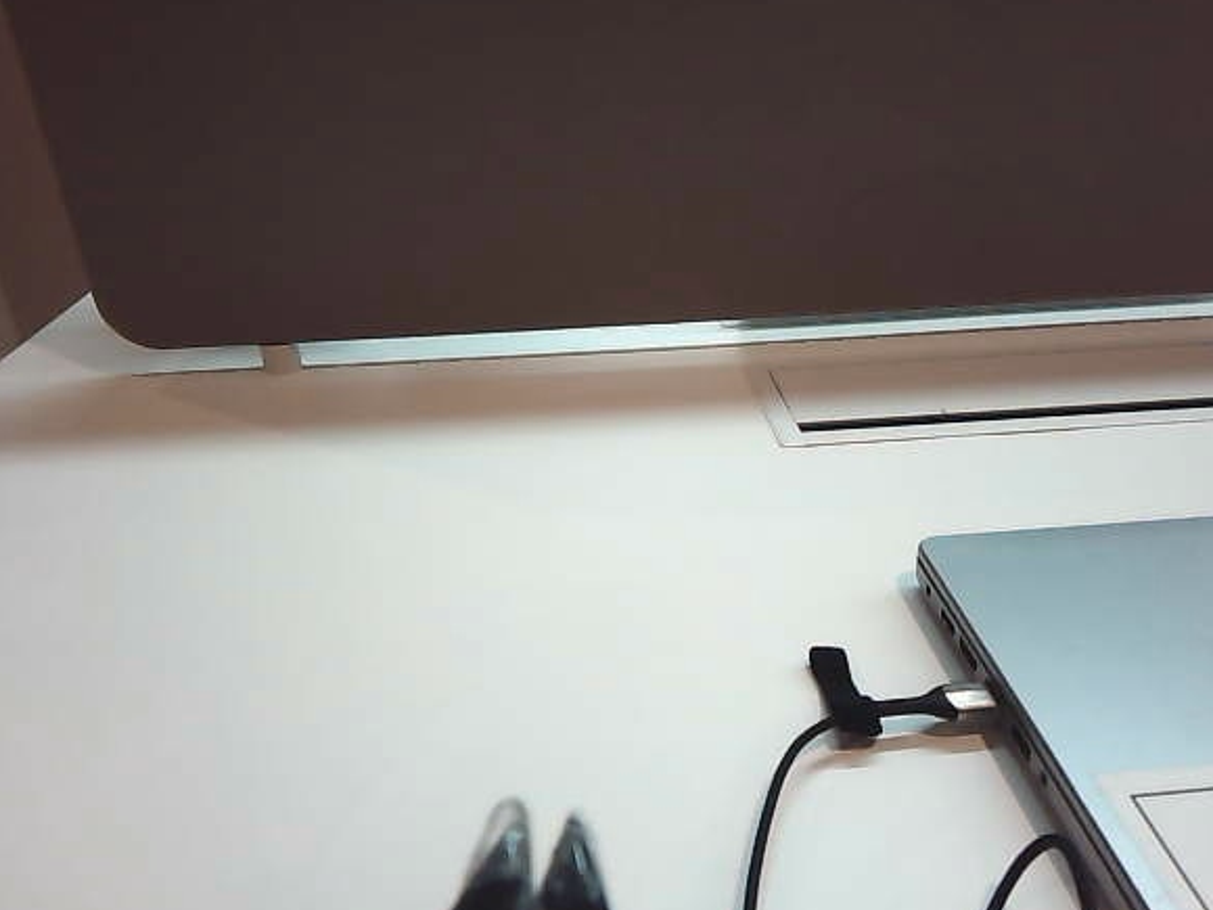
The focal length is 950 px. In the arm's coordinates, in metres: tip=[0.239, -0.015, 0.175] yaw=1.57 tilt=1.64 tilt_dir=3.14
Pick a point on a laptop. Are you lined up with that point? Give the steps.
Laptop: at (1126, 645)
Where the gripper would land, going straight down: below the picture
Offset right in the picture: about 0.171 m
Offset up in the picture: about 0.205 m
Picture right, in the arm's axes = (cos(yaw), sin(yaw)) = (cos(1.57), sin(1.57)) = (0.001, 1.000)
Picture up, in the arm's axes = (-sin(yaw), cos(yaw)) = (-1.000, 0.001)
Move = offset right * picture right + offset up * picture up = 0.171 * (0.001, 1.000) + 0.205 * (-1.000, 0.001) = (-0.205, 0.171) m
New position = tip + move = (0.239, -0.015) + (-0.205, 0.171) = (0.034, 0.156) m
Distance to move = sqrt((-0.205)^2 + 0.171^2) = 0.267 m
Lined up (within 0.02 m)? 0.267 >= 0.02, so no
